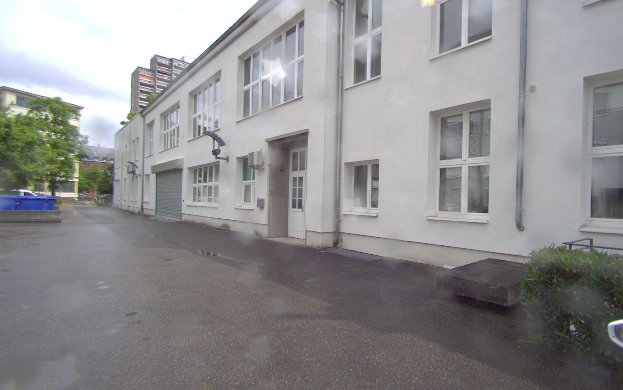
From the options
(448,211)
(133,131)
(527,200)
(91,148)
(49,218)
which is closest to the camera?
(527,200)

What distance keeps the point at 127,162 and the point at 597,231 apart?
33317mm

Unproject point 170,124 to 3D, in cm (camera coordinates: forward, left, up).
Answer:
(2236, 1004, 486)

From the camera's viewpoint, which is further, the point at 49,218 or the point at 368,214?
the point at 49,218

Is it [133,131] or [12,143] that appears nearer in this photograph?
[12,143]

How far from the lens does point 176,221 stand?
17295 millimetres

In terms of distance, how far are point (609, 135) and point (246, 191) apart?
483 inches

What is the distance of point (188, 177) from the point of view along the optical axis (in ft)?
62.9

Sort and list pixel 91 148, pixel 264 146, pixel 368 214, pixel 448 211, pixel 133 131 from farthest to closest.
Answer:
pixel 91 148
pixel 133 131
pixel 264 146
pixel 368 214
pixel 448 211

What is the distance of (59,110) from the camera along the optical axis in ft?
147

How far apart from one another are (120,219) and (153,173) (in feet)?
25.4

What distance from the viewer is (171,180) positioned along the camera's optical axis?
21.5 metres

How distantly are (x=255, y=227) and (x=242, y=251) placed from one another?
3.75m

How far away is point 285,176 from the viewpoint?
481 inches

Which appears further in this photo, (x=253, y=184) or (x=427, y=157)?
(x=253, y=184)

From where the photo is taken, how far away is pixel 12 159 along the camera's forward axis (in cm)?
2151

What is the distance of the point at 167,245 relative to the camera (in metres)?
9.49

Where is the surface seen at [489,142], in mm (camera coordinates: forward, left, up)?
(6410, -3530, 1061)

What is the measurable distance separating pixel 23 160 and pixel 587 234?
30.8m

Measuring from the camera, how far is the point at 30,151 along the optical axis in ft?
76.1

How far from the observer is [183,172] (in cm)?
1930

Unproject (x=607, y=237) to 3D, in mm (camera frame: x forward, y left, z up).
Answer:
(5032, -4633, -605)

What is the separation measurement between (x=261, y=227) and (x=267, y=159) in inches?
99.1
